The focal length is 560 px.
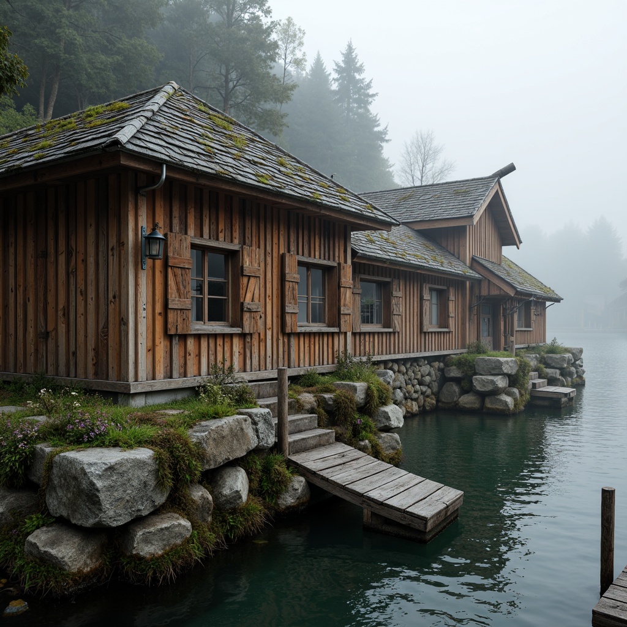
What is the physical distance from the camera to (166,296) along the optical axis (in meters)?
7.42

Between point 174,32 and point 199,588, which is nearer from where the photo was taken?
point 199,588

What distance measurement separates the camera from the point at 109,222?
285 inches

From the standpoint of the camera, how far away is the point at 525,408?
17.5 meters

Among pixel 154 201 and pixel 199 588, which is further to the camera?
pixel 154 201

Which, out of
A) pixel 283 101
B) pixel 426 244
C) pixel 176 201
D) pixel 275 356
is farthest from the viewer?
pixel 283 101

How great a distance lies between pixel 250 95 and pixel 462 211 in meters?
17.7

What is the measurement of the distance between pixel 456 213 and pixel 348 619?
16091mm

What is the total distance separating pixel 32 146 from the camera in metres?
8.50

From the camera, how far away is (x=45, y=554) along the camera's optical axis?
4891 millimetres

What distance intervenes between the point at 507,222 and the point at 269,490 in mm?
17900

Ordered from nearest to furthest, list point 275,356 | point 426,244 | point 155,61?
point 275,356
point 426,244
point 155,61

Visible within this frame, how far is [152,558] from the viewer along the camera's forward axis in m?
5.18

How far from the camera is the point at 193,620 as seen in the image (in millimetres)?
4703

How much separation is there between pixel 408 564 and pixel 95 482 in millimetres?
3360

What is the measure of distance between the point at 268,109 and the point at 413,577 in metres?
29.9

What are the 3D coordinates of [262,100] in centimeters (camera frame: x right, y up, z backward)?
(-288, 1213, -3169)

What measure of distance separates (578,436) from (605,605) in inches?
372

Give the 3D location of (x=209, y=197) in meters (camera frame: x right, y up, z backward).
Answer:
(-1.53, 1.71, -8.20)

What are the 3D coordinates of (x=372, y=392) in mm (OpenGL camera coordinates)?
(1002, -1334, -9422)

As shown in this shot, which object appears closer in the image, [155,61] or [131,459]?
[131,459]

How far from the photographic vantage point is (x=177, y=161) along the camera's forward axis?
6.99m

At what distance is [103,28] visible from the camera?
26625mm
